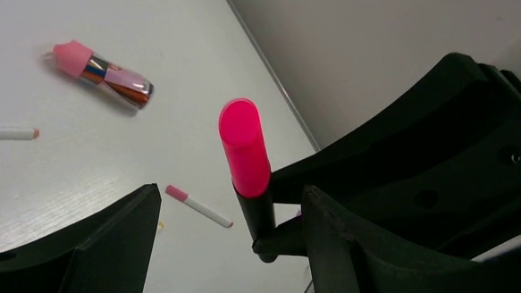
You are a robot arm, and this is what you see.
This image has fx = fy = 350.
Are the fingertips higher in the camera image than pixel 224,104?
no
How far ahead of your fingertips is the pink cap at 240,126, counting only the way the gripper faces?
7 millimetres
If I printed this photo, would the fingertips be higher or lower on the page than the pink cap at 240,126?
lower
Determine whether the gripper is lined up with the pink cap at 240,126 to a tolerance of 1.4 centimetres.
no
